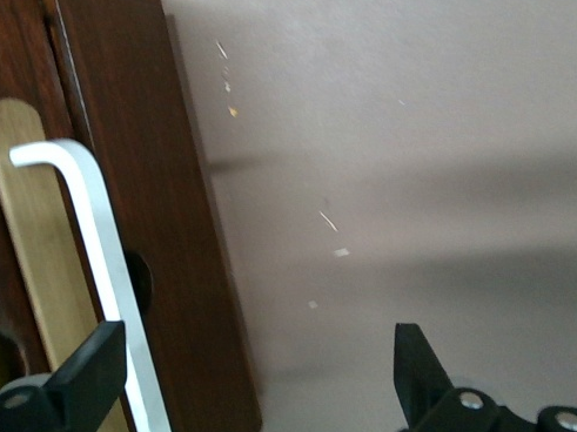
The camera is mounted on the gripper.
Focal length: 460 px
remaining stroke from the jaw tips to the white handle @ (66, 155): 2.1 centimeters.
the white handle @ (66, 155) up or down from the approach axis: Up.
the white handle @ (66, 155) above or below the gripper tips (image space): Above.
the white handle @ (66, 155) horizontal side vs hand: Left.
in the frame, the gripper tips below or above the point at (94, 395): Above.
